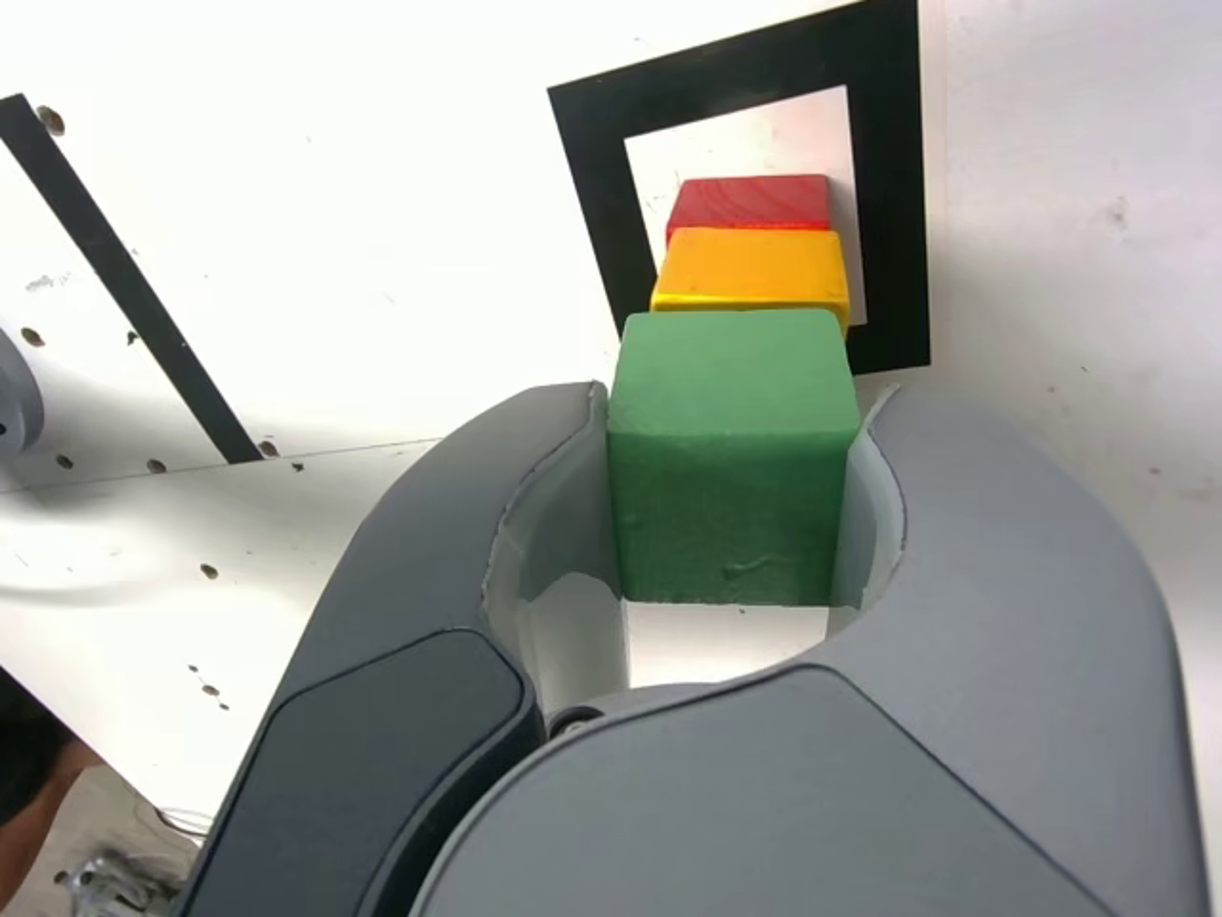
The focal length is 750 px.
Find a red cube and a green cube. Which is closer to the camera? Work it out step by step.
Red cube: pixel (770, 201), depth ≈ 19.4 cm
Green cube: pixel (732, 415), depth ≈ 11.2 cm
Comparison: 11.2 < 19.4
Closer to the camera: green cube
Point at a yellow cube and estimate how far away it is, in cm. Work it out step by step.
Position in the image: (718, 268)
Endpoints: (666, 262), (846, 283)
Apparent span = √((846 − 666)² + (283 − 262)²) = 181 px
True span ≈ 4.0 cm
Depth = focal length × true span ÷ apparent span = 750 × 4.0 ÷ 181 = 16.6 cm
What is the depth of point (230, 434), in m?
0.315
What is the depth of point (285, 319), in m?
0.274
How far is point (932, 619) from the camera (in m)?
0.066
